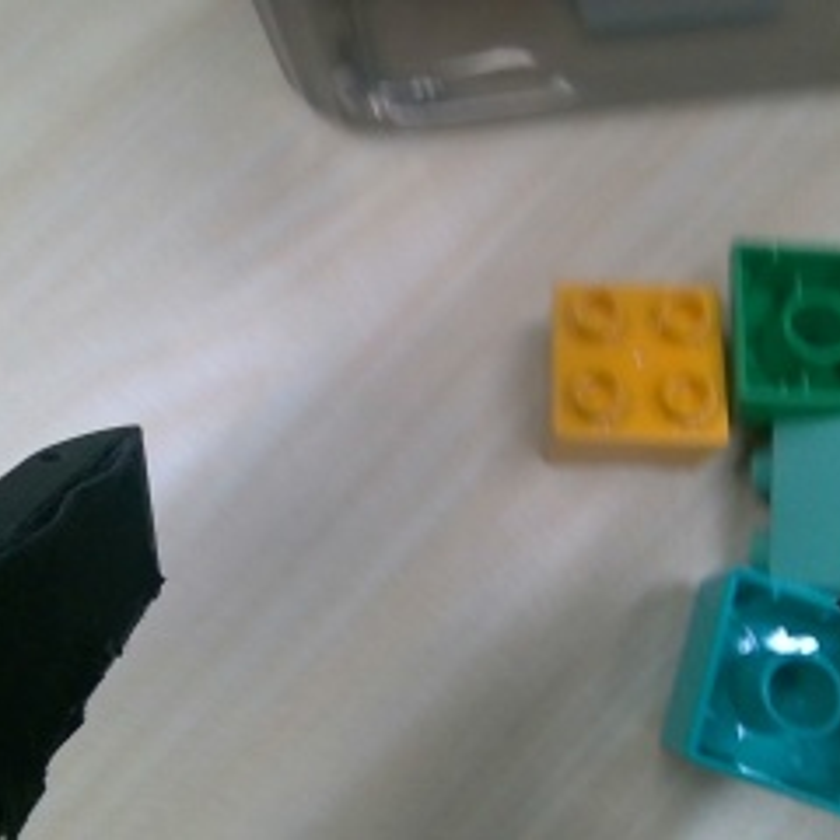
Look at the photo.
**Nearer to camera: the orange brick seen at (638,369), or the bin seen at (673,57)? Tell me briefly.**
The nearer one is the orange brick.

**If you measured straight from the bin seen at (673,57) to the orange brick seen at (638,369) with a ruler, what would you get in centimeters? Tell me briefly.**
Close to 9.2 centimetres.

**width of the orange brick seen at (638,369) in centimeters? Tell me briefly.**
It measures about 3.1 centimetres.

